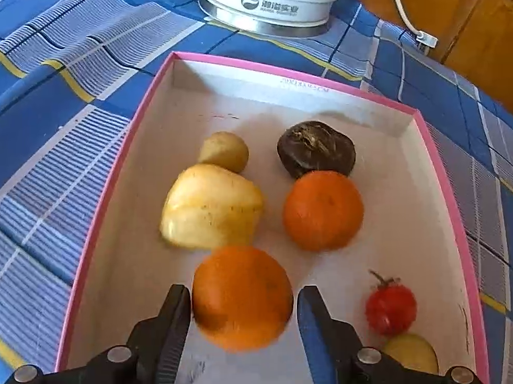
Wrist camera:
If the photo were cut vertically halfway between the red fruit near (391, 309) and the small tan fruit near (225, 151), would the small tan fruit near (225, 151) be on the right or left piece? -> left
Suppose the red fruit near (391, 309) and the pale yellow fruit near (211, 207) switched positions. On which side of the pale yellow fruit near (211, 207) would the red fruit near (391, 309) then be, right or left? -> left
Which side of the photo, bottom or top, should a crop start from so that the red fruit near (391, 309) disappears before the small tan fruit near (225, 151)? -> bottom
